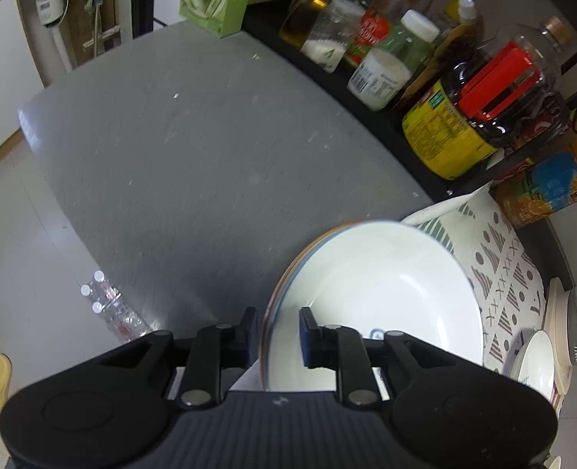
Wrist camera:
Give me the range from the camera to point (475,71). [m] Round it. Around 0.19 m.
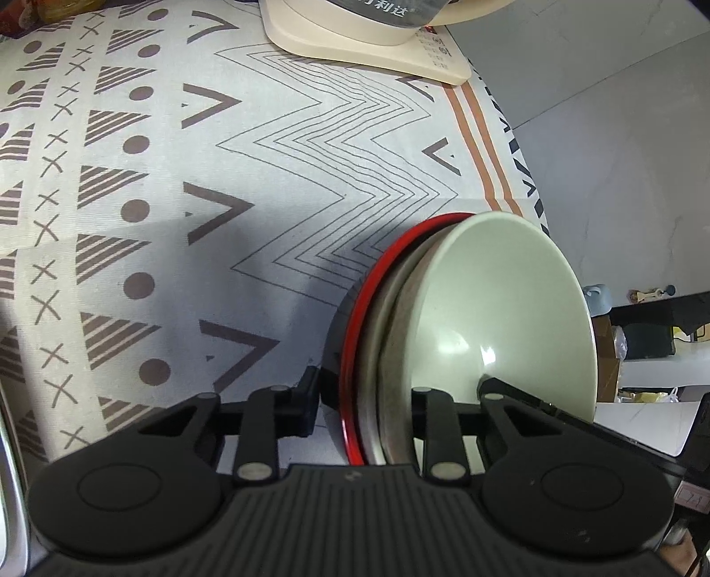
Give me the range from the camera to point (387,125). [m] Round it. Around 0.24 m.
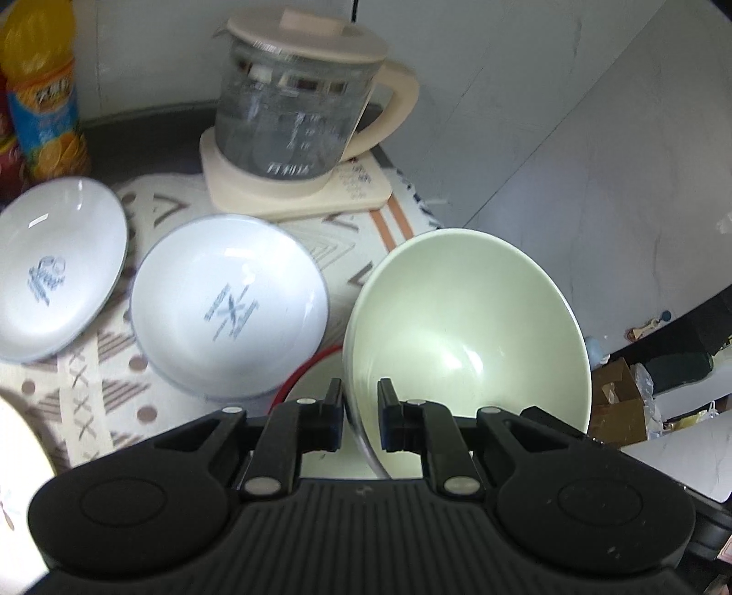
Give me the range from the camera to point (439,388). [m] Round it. Around 0.20 m.
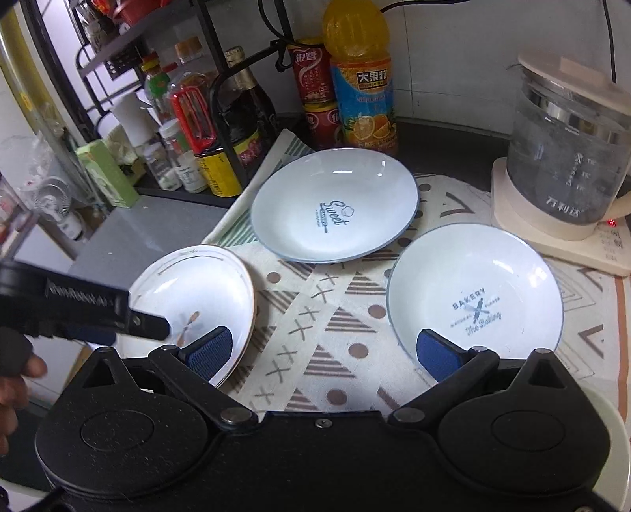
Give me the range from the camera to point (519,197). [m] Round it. Around 0.27 m.
